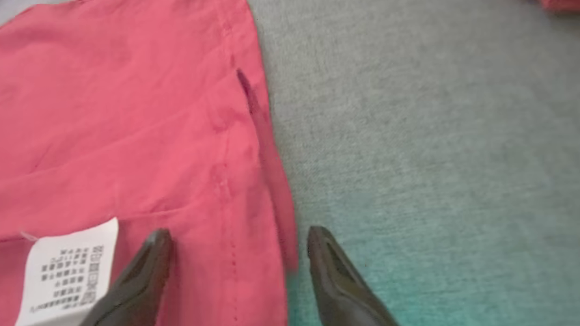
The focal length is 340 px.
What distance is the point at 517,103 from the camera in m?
0.130

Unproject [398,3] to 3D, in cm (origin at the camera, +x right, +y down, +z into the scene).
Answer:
(4.7, -7.1, 17.0)

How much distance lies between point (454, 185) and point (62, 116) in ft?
0.580

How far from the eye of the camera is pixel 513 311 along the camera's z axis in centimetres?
9.5

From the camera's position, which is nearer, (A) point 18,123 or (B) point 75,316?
(B) point 75,316

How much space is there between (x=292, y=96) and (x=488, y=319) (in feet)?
0.336

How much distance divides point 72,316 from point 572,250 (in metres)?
0.138

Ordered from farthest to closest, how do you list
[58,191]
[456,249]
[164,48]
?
[164,48], [58,191], [456,249]

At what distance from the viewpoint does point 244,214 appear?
0.101 metres

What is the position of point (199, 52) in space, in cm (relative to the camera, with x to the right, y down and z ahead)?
(-4.4, -5.4, 16.8)

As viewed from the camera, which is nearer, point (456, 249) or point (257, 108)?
point (456, 249)

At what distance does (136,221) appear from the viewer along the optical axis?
0.111 m

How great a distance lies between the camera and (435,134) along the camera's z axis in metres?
0.127

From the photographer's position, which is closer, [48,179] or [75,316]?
[75,316]

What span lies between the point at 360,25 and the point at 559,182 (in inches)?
3.89

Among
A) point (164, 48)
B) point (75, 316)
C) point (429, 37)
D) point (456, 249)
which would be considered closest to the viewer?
point (75, 316)

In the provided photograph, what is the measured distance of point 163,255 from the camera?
0.295ft

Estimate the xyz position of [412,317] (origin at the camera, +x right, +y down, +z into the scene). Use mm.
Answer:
(35, 44, 96)

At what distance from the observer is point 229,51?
0.164 m

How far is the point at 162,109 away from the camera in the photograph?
150 mm

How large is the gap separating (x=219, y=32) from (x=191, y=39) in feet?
0.049

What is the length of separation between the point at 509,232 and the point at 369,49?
0.089m

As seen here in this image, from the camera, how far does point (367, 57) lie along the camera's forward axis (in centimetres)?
15.3
